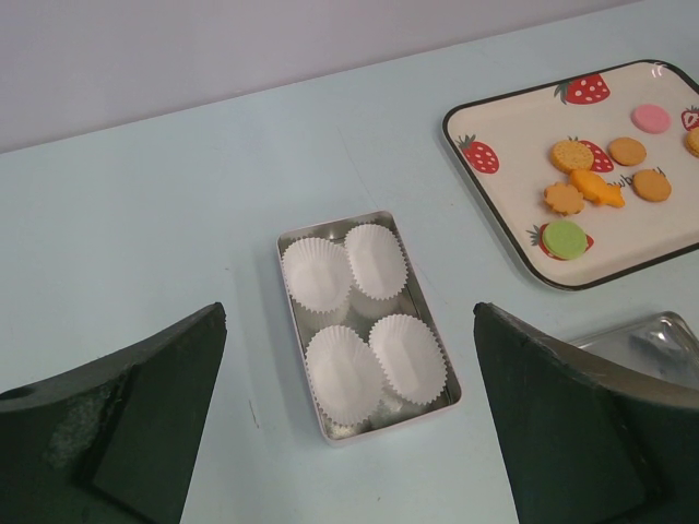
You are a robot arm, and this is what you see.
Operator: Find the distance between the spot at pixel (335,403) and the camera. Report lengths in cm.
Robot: Roughly 36.1 centimetres.
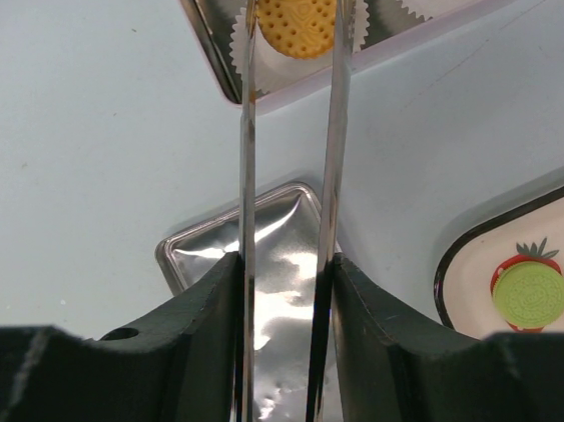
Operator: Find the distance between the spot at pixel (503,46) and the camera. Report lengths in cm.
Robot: Roughly 23.6 centimetres.
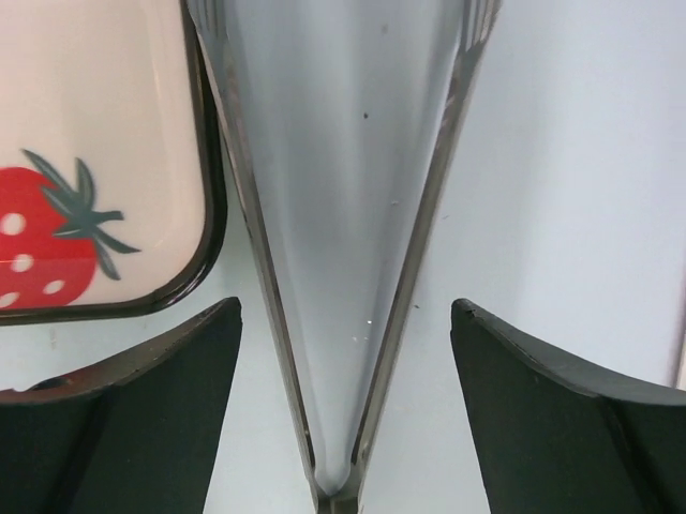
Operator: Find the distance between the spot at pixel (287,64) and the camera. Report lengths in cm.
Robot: Roughly 16.2 centimetres.
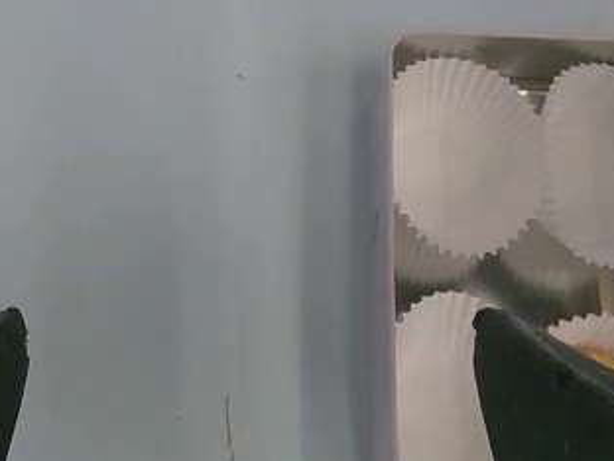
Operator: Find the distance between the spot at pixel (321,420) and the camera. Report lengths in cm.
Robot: Roughly 29.1 centimetres.
